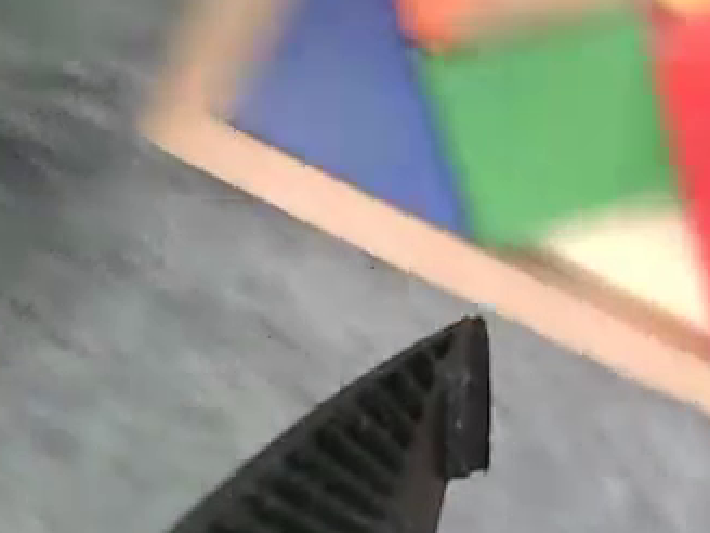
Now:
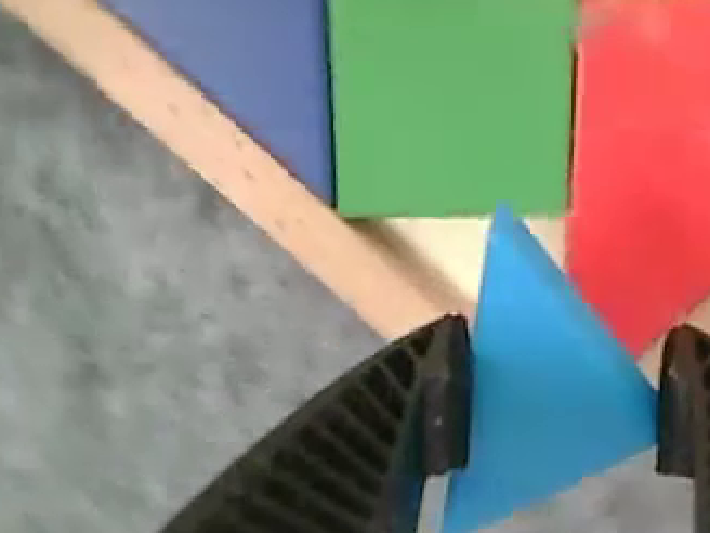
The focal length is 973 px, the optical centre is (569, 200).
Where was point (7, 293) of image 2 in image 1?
[247, 378]
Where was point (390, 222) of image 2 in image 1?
[541, 245]
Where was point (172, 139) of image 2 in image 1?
[338, 229]
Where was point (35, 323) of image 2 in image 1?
[275, 397]
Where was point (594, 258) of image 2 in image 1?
out of view
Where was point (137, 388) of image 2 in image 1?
hidden
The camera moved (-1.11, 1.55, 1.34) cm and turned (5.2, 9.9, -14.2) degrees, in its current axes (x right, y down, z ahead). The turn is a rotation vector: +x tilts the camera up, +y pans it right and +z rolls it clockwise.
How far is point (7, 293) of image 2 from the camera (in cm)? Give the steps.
Match in image 1: (247, 378)
Lens distortion: small
Without the rotation = (247, 378) rotated by (-5.2, -9.9, 14.2) degrees = (-10, 373)
Shift in y = 373 - 293 = 80 px
Pixels from centre = 373 - 200 = 173 px
Depth = (focal length · move down - pixels from centre · move ahead) / shift = (973 · 1.55 - 173 · 1.34) / 80 = (1508.15 - 231.82) / 80 = 1276.33 / 80 = 16.0 cm
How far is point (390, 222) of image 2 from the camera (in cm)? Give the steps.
Match in image 1: (541, 245)
Lens distortion: small
Without the rotation = (541, 245) rotated by (-5.2, -9.9, 14.2) degrees = (349, 306)
Shift in y = 306 - 222 = 84 px
Pixels from centre = 306 - 200 = 106 px
Depth = (focal length · move down - pixels from centre · move ahead) / shift = (973 · 1.55 - 106 · 1.34) / 84 = (1508.15 - 142.04) / 84 = 1366.11 / 84 = 16.3 cm
